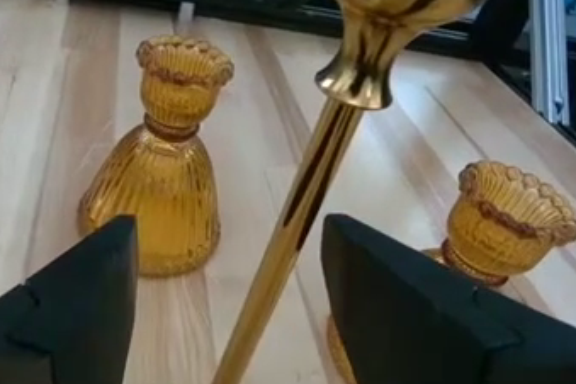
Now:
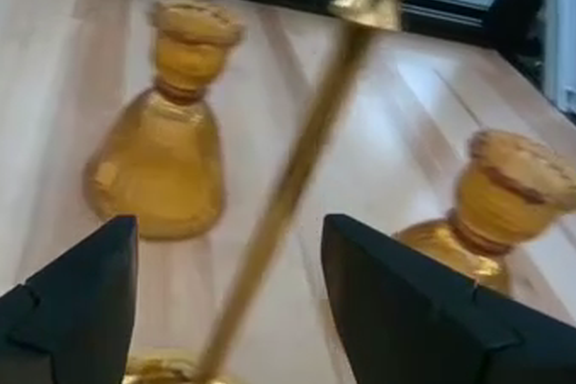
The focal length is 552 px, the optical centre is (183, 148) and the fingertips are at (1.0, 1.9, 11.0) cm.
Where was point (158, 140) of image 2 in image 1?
[150, 177]
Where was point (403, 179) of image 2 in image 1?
[396, 199]
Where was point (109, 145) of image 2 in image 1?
[102, 183]
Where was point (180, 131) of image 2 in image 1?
[172, 168]
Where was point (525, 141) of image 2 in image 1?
[515, 171]
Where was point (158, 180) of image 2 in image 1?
[152, 217]
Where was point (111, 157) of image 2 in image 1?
[104, 195]
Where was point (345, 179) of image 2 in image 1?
[339, 200]
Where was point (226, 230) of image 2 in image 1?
[222, 263]
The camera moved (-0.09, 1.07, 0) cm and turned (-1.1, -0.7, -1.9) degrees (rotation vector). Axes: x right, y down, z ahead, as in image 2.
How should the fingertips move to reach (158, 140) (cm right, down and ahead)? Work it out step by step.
Match in image 1: (150, 177)
Lens distortion: small
With the camera's turn undone = (150, 177) rotated by (1.1, 0.7, 1.9) degrees = (156, 165)
Shift in y = 165 - 140 = 25 px
Pixels from centre = 165 - 148 = 17 px
Depth = (focal length × move down - pixels from centre × move ahead) / shift = (552 × 1.07 - 17 × 0) / 25 = (590.64 - 0) / 25 = 590.64 / 25 = 23.6 cm
Right of the camera = (x - centre x) × depth / focal length = (158 - 183) × 23.6 / 552 = -1.1 cm
Down from the camera = (y - centre y) × depth / focal length = (140 - 148) × 23.6 / 552 = -0.3 cm
Offset = (right, down, depth) - fingertips = (-1.1, -0.3, 23.6) - (1.0, 1.9, 11.0) = (-2.1, -2.2, 12.6) cm
If I closed now, would that point be between the fingertips? no
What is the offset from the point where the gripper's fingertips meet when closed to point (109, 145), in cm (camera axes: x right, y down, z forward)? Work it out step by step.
Match in image 1: (102, 183)
Lens distortion: small
With the camera's turn undone = (102, 183) rotated by (1.1, 0.7, 1.9) degrees = (108, 170)
Shift in y = 170 - 145 = 25 px
Pixels from centre = 170 - 148 = 22 px
Depth = (focal length × move down - pixels from centre × move ahead) / shift = (552 × 1.07 - 22 × 0) / 25 = (590.64 - 0) / 25 = 590.64 / 25 = 23.6 cm
Right of the camera = (x - centre x) × depth / focal length = (109 - 183) × 23.6 / 552 = -3.2 cm
Down from the camera = (y - centre y) × depth / focal length = (145 - 148) × 23.6 / 552 = -0.1 cm
Offset = (right, down, depth) - fingertips = (-3.2, -0.1, 23.6) - (1.0, 1.9, 11.0) = (-4.2, -2.0, 12.6) cm
If I closed now, would that point be between the fingertips? no
